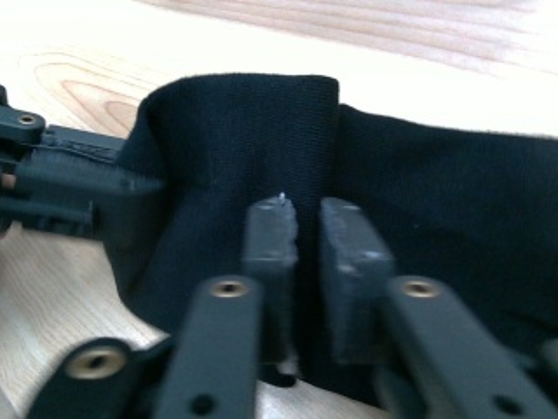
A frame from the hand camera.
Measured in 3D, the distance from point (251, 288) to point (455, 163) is 2 inches.
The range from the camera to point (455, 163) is 4 inches.
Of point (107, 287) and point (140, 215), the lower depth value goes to point (140, 215).
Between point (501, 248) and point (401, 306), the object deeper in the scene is point (501, 248).
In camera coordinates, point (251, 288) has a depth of 3 inches.
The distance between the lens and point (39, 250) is 7 inches.
